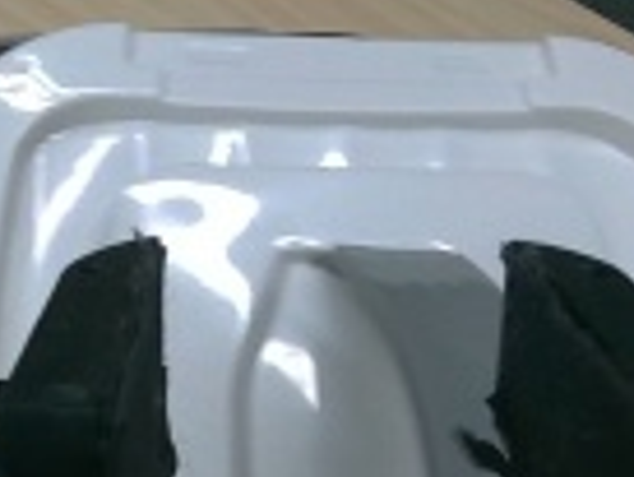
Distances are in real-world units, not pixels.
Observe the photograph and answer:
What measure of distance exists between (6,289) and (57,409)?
12.3 cm

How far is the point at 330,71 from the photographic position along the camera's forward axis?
21.9cm

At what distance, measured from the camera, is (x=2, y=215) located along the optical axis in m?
0.189

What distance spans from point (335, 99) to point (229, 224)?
37 mm

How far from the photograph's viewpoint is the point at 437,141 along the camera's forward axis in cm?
21.7

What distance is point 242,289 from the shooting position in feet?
0.635

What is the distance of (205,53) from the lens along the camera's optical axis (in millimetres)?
218

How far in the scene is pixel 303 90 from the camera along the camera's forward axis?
8.47 inches

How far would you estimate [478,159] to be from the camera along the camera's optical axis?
21.7 centimetres

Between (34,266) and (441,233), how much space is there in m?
0.081

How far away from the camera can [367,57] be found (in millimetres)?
222

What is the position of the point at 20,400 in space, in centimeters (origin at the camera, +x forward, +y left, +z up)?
(6.9, 2.1, -1.1)

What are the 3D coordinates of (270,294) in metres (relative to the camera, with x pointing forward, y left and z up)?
(0.194, 0.009, -0.011)

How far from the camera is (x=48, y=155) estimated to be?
0.670ft

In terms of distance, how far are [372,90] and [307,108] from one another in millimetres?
15

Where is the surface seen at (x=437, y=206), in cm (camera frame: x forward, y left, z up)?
(21.0, -2.4, 0.7)
